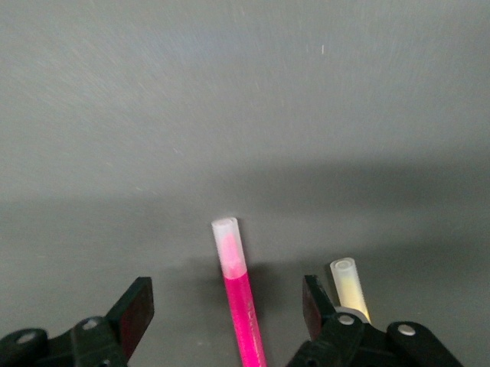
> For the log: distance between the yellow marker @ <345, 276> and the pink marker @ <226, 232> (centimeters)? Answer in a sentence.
From the yellow marker @ <345, 276> to the pink marker @ <226, 232> it is 8.3 centimeters.
